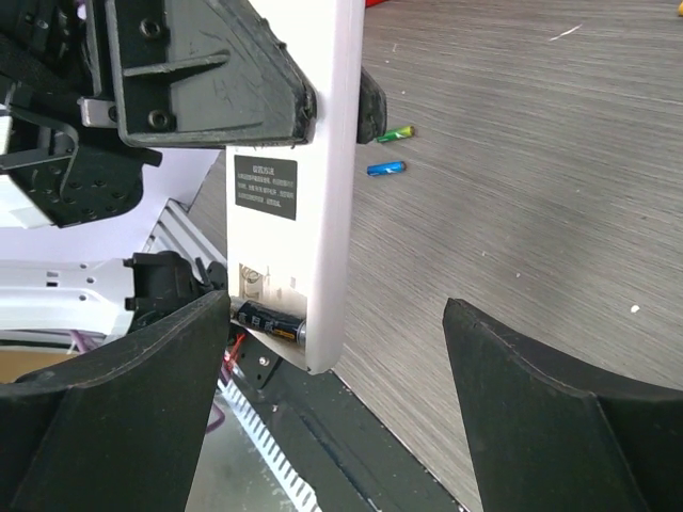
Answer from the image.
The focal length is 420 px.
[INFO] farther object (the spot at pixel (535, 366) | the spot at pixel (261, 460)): The spot at pixel (261, 460).
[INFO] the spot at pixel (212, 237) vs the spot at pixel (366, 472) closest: The spot at pixel (366, 472).
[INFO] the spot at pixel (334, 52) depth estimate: 10.3 centimetres.
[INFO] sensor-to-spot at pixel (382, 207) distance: 42.9 centimetres.
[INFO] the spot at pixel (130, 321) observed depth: 39.4 centimetres.
